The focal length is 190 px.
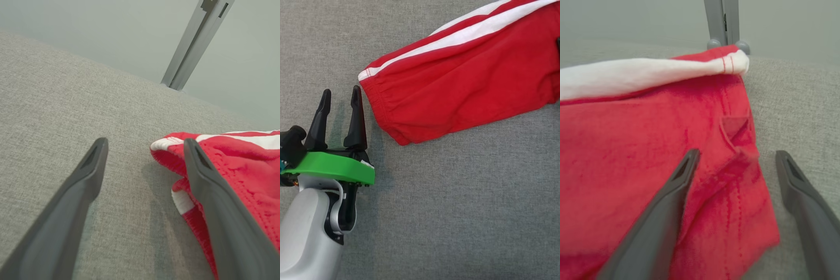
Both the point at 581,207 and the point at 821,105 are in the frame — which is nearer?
the point at 581,207

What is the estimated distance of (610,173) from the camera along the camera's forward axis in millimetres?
104

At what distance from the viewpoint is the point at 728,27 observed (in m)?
0.436

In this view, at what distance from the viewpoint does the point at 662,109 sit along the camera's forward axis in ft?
0.403

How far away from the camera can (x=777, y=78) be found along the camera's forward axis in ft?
0.470

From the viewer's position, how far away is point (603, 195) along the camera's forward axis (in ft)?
0.318

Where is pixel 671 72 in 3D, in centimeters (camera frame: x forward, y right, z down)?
(12.1, -1.7, -4.1)

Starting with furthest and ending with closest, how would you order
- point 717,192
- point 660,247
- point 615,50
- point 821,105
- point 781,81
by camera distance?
1. point 615,50
2. point 781,81
3. point 821,105
4. point 717,192
5. point 660,247

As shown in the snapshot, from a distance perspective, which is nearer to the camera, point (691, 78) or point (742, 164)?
point (742, 164)

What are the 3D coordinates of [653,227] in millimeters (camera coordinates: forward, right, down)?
(67, -15, 29)

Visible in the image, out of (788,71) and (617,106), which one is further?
(788,71)

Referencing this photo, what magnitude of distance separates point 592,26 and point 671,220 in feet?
2.286

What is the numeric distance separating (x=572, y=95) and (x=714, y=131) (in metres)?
0.090

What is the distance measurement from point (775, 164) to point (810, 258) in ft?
0.148

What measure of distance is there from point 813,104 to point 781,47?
14.32 inches

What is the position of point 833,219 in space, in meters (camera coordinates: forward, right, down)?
(0.058, 0.045, 0.027)

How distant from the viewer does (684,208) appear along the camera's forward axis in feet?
0.266

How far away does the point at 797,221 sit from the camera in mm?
71

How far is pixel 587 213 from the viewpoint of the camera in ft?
0.301

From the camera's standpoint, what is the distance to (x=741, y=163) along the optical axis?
88mm

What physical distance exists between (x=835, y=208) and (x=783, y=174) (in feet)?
0.090

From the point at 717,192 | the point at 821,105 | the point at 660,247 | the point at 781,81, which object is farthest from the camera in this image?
the point at 781,81

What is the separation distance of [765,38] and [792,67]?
31.6 cm
